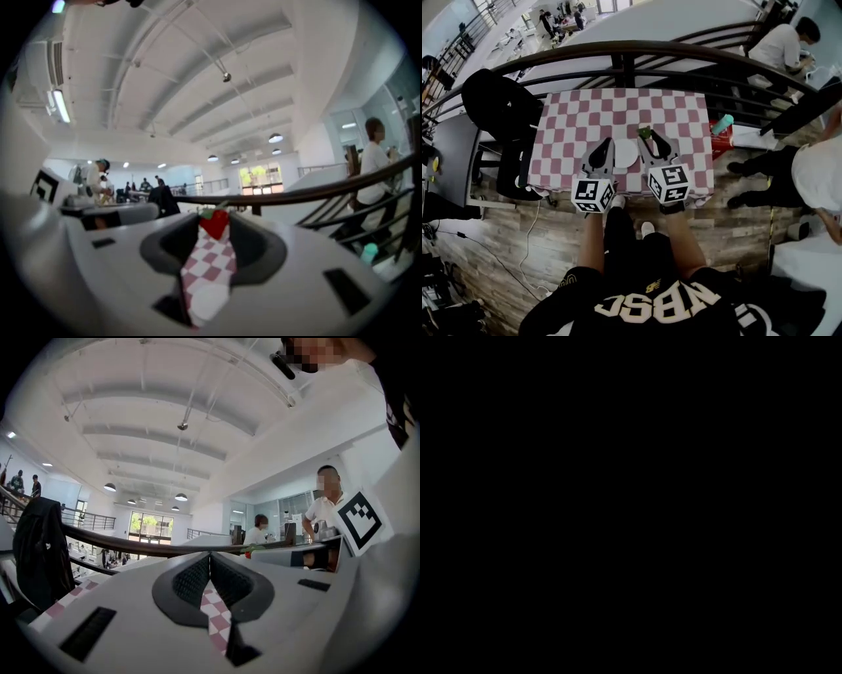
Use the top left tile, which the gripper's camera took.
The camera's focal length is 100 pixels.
**What depth does the camera see the point at (280, 197) at? I need it in metres. A rough figure will do.**
0.5 meters

**Tell me the distance between the camera and the point at (205, 81). I need it in metres. A rough figure will do.**
2.2 meters

**Depth-wise, the point at (136, 159) or the point at (190, 91): which comes first?**
the point at (190, 91)

**how far is the point at (190, 91) from the point at (280, 197) in real life
I need it in metres. A rough figure will do.**
3.3 meters

**which one closer to camera, the point at (184, 88) or the point at (219, 246)?**
the point at (219, 246)

**Need depth of the point at (153, 201) from the camera. I need it in metres. A rough figure will do.**
0.9 meters

